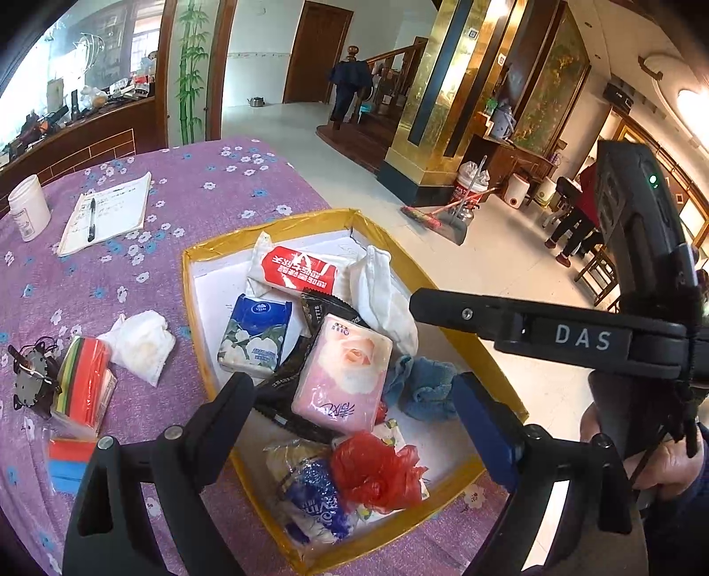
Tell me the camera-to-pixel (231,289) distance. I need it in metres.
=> It's roughly 0.28 m from the lens.
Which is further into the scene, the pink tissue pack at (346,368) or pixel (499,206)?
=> Pixel (499,206) is further away.
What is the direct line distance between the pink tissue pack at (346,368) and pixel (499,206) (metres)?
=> Roughly 3.30 m in a straight line.
